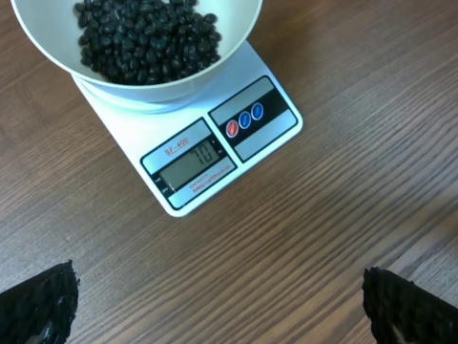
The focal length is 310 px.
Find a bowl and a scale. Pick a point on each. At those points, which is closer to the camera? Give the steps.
Bowl: pixel (46, 15), depth ≈ 21.8 cm
Scale: pixel (194, 144), depth ≈ 27.2 cm
Comparison: 21.8 < 27.2
Closer: bowl
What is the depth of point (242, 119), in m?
0.281
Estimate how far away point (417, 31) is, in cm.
33.6
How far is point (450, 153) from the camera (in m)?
0.316
